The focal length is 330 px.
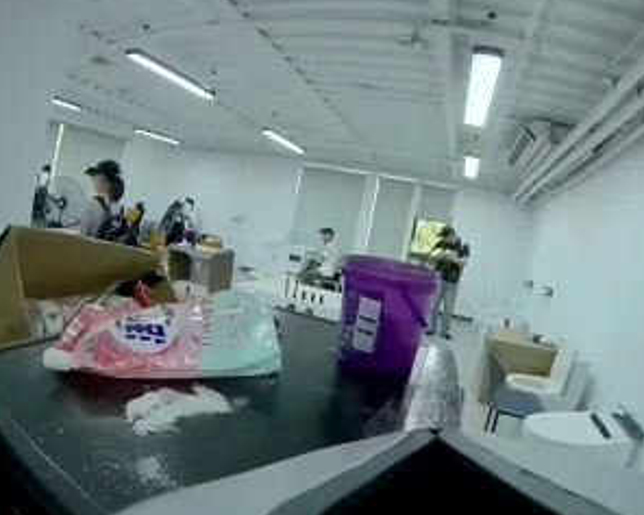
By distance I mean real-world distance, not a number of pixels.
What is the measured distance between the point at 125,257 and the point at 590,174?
3753 millimetres

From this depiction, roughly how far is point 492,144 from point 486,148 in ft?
0.592

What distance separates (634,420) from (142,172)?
6482 millimetres

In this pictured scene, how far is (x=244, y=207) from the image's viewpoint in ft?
15.748

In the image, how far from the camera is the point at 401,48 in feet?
7.860

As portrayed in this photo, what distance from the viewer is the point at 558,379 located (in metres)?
2.081

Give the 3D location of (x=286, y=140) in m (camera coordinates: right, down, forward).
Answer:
(-0.527, -1.585, 4.527)

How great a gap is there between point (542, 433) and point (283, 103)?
170.60 inches

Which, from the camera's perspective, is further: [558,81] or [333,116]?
[333,116]

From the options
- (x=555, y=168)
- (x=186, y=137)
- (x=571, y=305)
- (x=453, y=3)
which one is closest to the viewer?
(x=453, y=3)

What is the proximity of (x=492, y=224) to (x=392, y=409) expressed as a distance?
13.853 feet

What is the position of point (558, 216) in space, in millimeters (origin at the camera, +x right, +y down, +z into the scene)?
(2899, -563, 3410)

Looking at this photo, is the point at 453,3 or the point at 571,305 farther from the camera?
the point at 571,305

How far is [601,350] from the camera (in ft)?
6.074

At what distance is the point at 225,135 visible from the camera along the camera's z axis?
4620mm

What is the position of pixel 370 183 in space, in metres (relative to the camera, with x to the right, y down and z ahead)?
(0.619, -0.986, 4.334)

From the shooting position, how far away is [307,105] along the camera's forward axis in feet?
13.156

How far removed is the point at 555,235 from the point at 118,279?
424.3 centimetres

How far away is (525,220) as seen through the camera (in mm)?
3801

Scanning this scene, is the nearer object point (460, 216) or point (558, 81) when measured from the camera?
point (558, 81)

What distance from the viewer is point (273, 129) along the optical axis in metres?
4.524

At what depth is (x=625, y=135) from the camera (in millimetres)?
1785

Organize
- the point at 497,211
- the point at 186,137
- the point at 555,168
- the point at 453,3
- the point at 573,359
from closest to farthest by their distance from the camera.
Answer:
the point at 453,3 → the point at 573,359 → the point at 555,168 → the point at 497,211 → the point at 186,137
